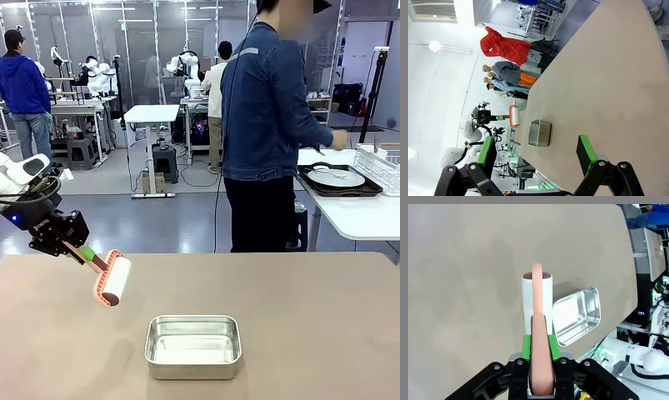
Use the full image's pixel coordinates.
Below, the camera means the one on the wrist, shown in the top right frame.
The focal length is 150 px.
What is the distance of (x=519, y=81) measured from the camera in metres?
3.637

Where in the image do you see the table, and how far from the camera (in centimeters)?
[604,81], 34.5 centimeters

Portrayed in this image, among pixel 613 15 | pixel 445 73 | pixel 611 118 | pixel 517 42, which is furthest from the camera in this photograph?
pixel 445 73

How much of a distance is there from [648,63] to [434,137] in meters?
4.995

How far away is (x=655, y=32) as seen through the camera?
0.193m

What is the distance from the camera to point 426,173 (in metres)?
3.273

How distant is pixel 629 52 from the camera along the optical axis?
0.268 m

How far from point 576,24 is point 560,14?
144.9 centimetres

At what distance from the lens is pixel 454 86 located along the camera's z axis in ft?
13.611

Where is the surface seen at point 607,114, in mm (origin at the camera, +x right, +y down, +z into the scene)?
(156, 32, 310)

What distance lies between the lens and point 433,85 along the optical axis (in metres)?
3.855

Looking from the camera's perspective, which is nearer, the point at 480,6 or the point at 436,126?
the point at 480,6

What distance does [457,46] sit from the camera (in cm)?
407.8

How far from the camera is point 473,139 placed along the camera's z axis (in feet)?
2.849

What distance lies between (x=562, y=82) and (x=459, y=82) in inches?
177.37

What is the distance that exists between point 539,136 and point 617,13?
517 millimetres

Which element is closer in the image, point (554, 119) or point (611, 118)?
point (611, 118)

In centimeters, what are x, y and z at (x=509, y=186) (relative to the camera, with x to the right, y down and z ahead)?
(-20.7, 59.9, 89.6)
